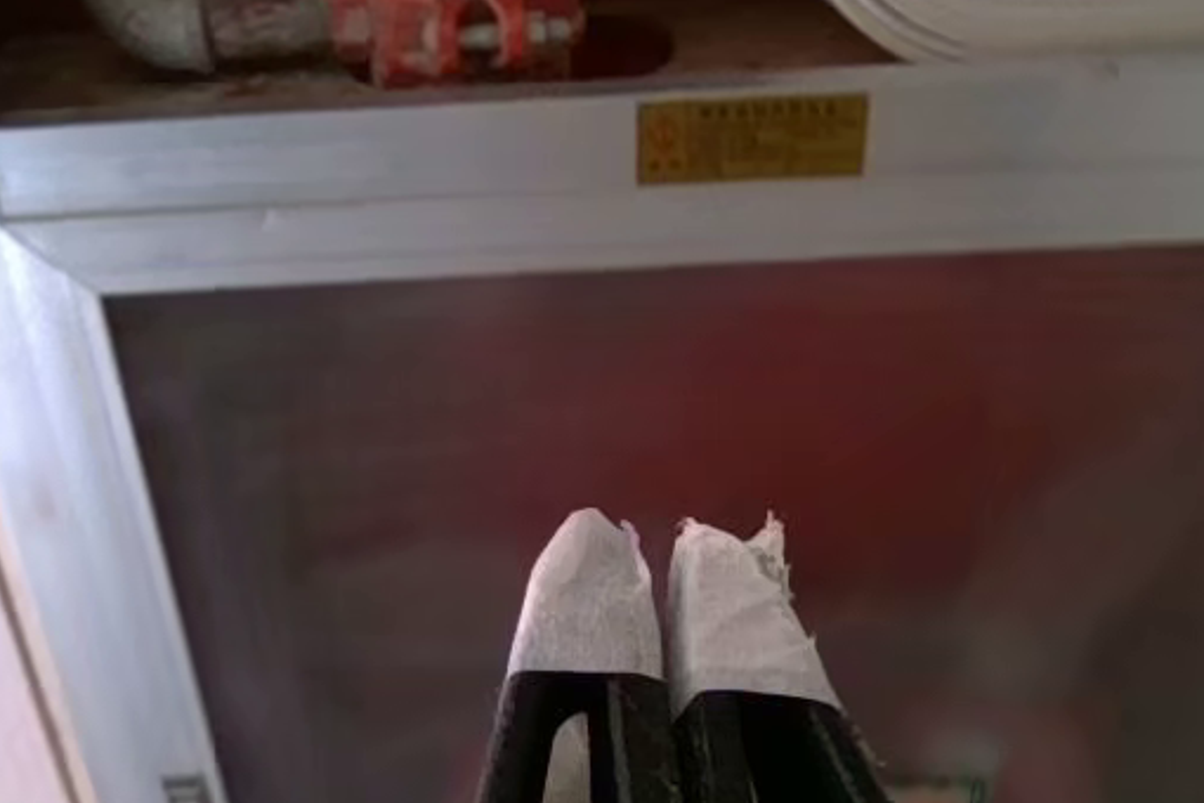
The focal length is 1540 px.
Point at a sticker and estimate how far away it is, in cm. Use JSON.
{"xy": [784, 138], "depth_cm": 62.1}
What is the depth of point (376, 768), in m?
0.85
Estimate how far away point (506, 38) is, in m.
0.64
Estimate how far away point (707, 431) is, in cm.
71.3
